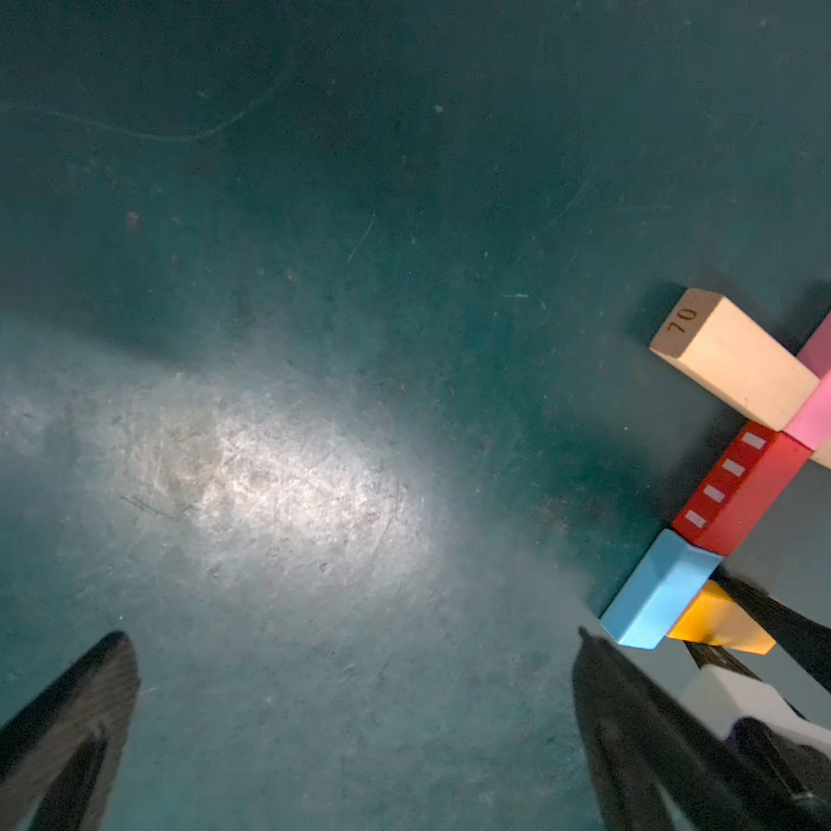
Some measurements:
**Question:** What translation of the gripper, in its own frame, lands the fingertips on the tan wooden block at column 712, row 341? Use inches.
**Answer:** right by 5.0, up by 1.3, forward by 3.7

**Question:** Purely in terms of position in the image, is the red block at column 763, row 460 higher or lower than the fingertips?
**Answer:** higher

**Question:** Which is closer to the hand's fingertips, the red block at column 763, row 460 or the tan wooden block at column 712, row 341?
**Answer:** tan wooden block

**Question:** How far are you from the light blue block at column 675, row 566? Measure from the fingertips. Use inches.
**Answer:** 7.3

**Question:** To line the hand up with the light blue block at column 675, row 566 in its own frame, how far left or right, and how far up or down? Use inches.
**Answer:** right by 5.7, down by 2.6

